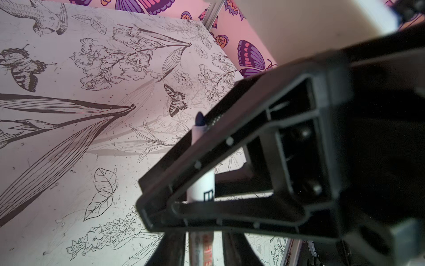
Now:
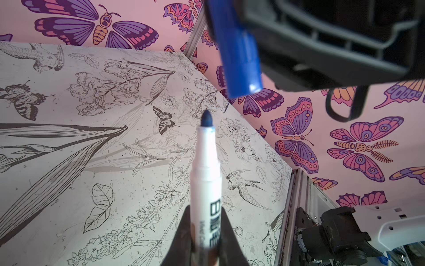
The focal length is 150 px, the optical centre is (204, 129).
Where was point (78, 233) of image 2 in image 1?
[78, 221]
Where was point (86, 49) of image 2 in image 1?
[93, 11]
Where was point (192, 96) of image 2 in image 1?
[209, 75]
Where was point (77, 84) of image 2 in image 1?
[81, 52]
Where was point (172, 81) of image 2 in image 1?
[187, 55]
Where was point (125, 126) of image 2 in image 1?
[133, 104]
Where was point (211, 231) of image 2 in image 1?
moved
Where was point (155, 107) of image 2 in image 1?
[166, 85]
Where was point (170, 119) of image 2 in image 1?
[183, 100]
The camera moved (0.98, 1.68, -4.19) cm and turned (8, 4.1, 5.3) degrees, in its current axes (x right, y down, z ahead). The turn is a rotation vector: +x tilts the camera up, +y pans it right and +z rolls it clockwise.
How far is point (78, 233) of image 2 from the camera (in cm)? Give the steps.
In image 1: (78, 221)
Lens distortion: small, but non-square pixels can throw off triangulation
Depth ≈ 20.5 cm
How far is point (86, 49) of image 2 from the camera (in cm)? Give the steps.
In image 1: (93, 11)
Lens distortion: small, but non-square pixels can throw off triangulation
Depth ≈ 41.7 cm
